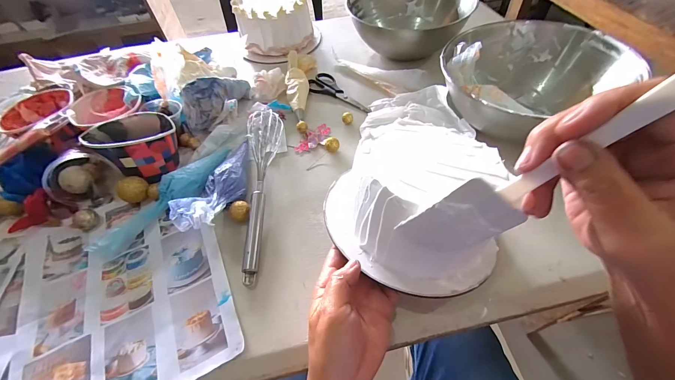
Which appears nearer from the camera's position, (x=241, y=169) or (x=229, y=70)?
(x=241, y=169)

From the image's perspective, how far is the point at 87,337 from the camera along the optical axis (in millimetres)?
302

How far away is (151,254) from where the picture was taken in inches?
14.22

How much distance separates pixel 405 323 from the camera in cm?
29.8

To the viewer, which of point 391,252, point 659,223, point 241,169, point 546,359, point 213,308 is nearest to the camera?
point 659,223

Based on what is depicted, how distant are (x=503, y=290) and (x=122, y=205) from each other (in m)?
0.51

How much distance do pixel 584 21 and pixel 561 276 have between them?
53.4 centimetres

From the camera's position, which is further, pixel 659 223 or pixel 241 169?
pixel 241 169

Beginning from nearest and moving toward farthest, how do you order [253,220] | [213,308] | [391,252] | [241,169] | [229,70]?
[391,252] → [213,308] → [253,220] → [241,169] → [229,70]

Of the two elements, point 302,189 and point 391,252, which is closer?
point 391,252

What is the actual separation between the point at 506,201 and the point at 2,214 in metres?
0.61

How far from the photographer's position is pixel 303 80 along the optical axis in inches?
21.14

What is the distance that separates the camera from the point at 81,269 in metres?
0.35

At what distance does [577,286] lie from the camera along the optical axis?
30.4 cm

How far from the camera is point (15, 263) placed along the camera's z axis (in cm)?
35.8

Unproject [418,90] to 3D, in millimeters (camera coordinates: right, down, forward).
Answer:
(142, -175, 512)

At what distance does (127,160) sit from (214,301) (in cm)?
23.9

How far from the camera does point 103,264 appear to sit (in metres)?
0.35

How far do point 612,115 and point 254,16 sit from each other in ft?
2.02

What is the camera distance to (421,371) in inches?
19.31

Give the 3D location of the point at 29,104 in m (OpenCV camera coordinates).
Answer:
(-0.474, -0.132, 0.450)

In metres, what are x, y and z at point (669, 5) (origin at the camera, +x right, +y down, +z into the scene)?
(0.469, -0.262, 0.413)

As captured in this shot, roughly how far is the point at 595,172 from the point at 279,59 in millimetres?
636
